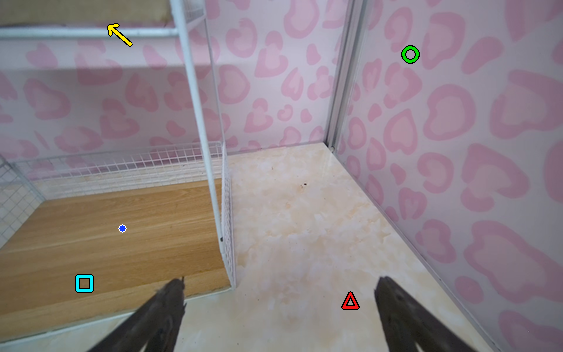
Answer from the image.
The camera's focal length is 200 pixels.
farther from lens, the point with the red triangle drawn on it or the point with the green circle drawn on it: The point with the green circle drawn on it.
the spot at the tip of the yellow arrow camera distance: 8.5cm.
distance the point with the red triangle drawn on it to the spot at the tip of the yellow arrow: 29.8cm.
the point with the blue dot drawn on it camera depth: 28.3cm.
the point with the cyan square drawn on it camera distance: 22.8cm.
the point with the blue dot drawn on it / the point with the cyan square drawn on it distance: 7.2cm.
